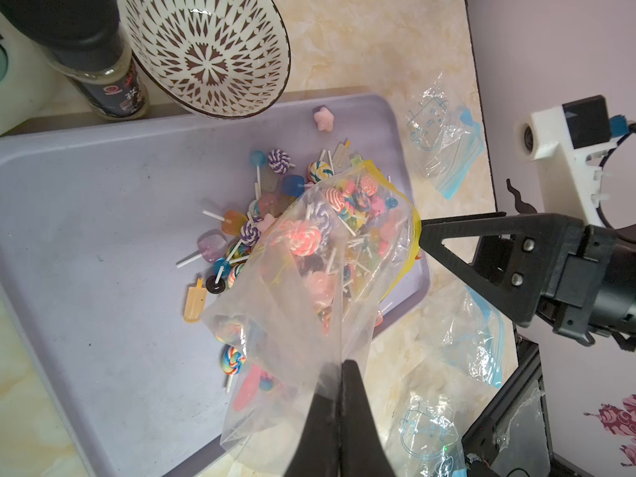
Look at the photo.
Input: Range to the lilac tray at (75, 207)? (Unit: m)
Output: 0.20
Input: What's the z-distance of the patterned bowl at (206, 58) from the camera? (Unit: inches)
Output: 9
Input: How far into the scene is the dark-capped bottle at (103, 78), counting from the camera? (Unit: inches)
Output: 6
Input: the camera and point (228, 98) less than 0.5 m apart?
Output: Yes
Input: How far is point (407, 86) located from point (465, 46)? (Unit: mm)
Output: 179
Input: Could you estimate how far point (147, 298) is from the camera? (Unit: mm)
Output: 223
